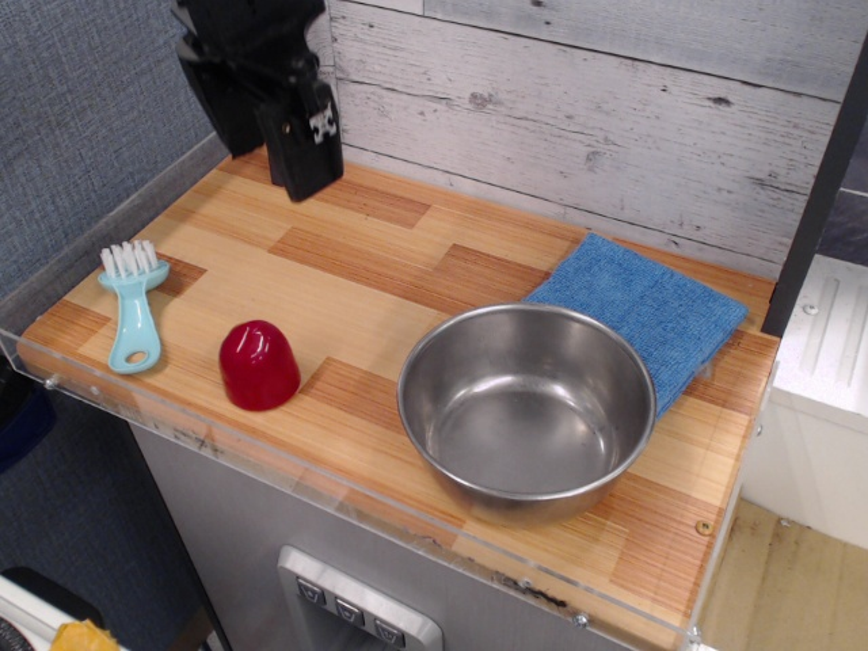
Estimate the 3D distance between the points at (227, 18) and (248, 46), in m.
0.01
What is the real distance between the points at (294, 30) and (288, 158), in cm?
4.9
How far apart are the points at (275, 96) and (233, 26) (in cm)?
2.9
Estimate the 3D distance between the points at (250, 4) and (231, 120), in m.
0.07
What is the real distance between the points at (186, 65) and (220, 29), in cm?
5.2
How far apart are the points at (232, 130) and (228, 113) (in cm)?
0.9
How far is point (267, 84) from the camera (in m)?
0.33
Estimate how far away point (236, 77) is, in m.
0.34
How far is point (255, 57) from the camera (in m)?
0.31
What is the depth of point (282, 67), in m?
0.30
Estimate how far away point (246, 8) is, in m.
0.31
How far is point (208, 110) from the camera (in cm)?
37.0
